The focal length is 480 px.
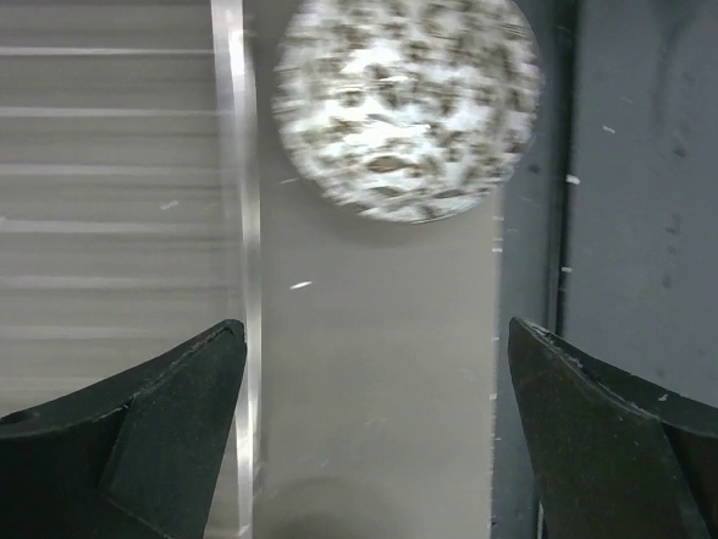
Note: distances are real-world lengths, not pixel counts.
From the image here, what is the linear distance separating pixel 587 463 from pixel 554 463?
0.018 meters

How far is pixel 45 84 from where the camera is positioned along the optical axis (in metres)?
0.267

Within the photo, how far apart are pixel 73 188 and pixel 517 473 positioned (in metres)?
0.331

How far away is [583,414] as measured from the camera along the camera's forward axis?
93 millimetres

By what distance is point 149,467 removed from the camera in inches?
3.49

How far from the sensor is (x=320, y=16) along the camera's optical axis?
21.4 centimetres

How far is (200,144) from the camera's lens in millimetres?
272

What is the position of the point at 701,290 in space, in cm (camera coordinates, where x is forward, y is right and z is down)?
(27.5, 20.3, 1.2)

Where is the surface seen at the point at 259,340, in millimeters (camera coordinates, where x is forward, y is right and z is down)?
(293, -61, 43)

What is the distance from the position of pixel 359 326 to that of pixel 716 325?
0.215m

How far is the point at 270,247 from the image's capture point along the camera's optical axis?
0.926 ft

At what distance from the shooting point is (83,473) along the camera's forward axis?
69mm

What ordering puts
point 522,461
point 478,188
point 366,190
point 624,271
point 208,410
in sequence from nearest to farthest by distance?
point 208,410 → point 478,188 → point 366,190 → point 624,271 → point 522,461

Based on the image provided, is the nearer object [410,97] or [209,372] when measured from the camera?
[209,372]

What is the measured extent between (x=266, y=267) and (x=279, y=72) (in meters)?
0.110

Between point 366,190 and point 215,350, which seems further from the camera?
point 366,190

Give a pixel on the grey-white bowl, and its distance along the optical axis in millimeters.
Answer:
(406, 98), 257 millimeters

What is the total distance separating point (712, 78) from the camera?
0.254 metres
